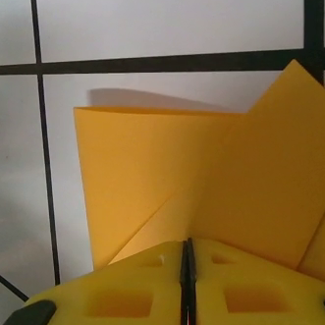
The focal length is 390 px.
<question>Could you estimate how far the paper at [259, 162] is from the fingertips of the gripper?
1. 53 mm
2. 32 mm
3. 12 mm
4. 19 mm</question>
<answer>2.</answer>
